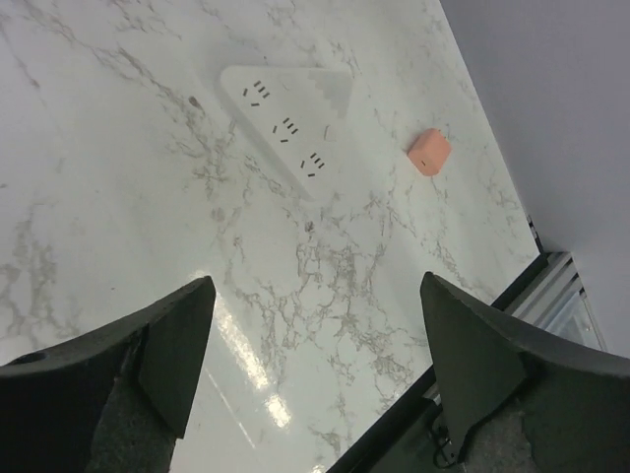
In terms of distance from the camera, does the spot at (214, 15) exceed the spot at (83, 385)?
yes
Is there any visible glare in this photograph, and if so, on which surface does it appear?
Yes, a bright reflection of light appears on the glossy marbled surface near the bottom of the photograph.
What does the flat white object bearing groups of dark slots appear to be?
It appears to be a power strip with three sets of socket openings.
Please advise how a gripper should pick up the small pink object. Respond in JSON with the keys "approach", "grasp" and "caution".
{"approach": "Descend from above with the jaws open on either side of the object.", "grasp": "Close gently on two opposite sides.", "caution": "Avoid striking the nearby grey vertical surface."}
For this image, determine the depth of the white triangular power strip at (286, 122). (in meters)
0.366
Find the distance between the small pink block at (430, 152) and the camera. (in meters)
0.472
